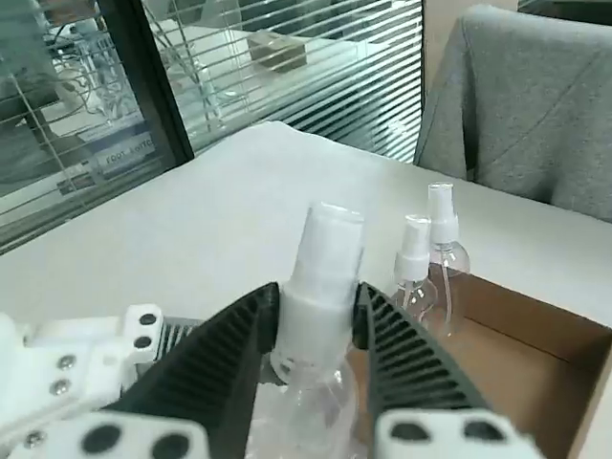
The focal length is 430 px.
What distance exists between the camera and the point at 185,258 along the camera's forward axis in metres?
0.520

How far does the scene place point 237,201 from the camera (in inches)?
23.61

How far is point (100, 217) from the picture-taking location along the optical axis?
1.988 ft

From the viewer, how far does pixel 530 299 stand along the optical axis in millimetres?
365

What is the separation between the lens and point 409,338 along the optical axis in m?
0.105

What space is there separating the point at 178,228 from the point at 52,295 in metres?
0.160

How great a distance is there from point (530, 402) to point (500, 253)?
176mm

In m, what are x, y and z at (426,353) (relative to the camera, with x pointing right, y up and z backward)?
(0.026, -0.028, -0.100)

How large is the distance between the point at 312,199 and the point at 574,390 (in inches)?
14.47

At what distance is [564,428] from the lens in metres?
0.326

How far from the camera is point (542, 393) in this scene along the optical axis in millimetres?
352

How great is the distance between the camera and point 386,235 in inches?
20.44

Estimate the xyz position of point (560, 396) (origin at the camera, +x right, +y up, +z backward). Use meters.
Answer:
(0.197, -0.134, -0.347)

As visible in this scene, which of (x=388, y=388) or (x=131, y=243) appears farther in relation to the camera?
(x=131, y=243)

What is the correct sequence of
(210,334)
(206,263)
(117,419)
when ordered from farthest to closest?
(206,263)
(210,334)
(117,419)

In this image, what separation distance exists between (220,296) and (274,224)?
0.132m

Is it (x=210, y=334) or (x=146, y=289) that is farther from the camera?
(x=146, y=289)

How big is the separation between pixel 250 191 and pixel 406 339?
53.1 cm

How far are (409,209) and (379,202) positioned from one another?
4.2 cm

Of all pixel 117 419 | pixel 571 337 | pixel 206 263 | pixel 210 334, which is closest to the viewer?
pixel 117 419

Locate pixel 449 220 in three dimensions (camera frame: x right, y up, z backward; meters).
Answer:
(0.107, 0.007, -0.341)

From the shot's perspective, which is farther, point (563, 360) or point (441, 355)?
point (563, 360)

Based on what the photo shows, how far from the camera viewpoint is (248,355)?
4.09 inches
